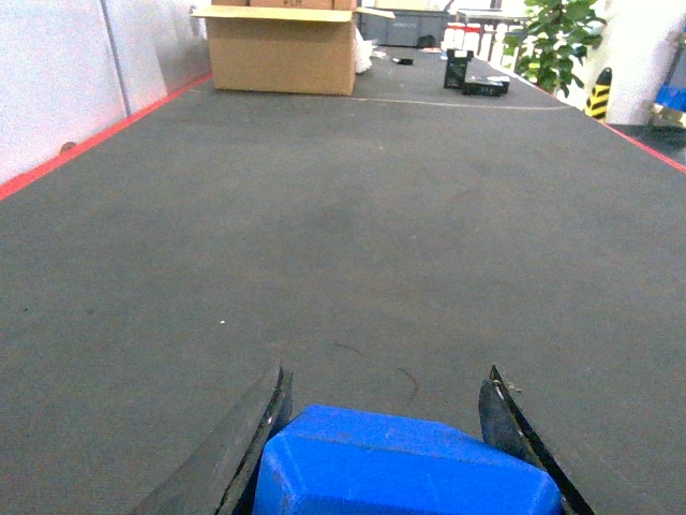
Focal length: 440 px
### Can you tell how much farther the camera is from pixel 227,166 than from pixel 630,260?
0.245 metres

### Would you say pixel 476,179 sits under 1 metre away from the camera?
Yep

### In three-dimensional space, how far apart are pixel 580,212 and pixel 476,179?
0.197 metres

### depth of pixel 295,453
0.069 metres

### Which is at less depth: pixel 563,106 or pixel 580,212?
Pixel 580,212

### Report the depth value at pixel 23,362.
0.399 metres

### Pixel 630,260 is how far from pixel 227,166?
0.699 metres

